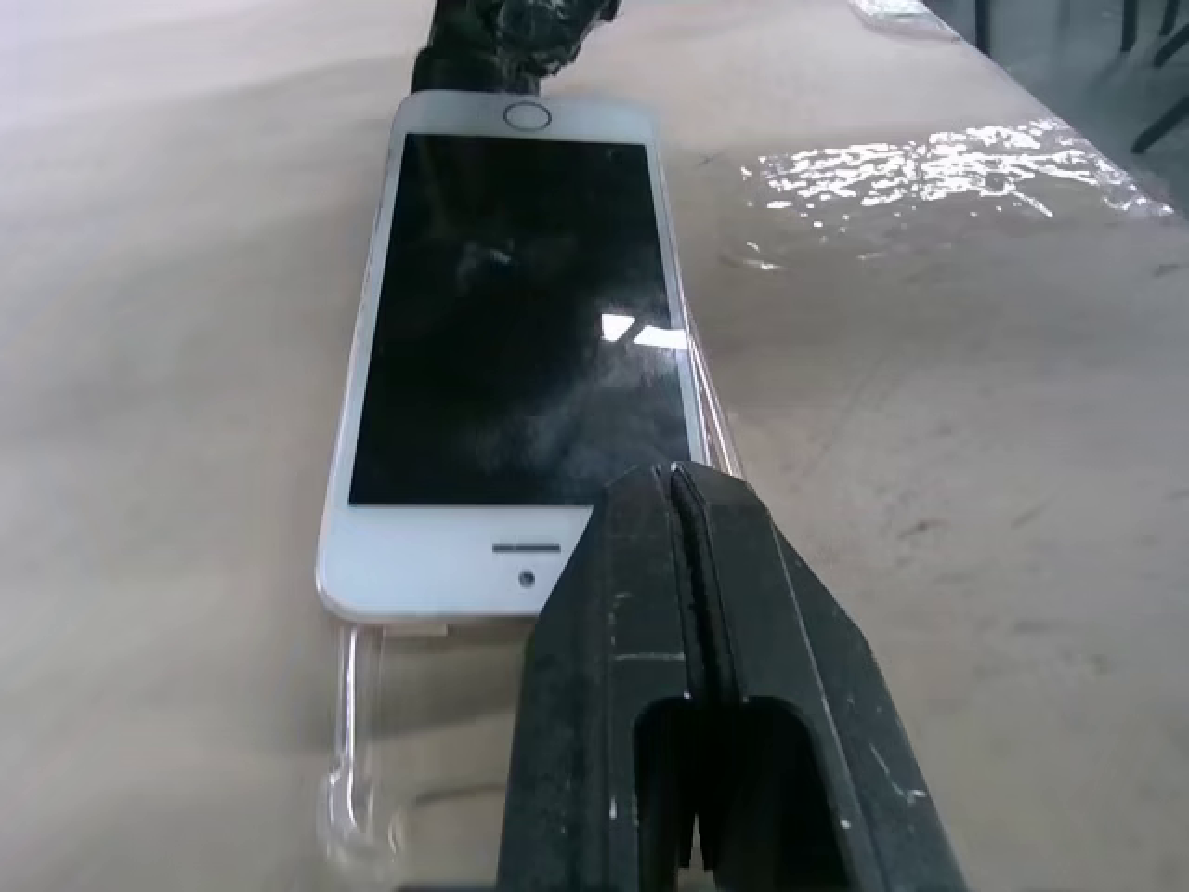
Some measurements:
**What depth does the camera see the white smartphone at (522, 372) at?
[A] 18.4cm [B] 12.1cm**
B

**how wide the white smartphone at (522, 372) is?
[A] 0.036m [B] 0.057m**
B

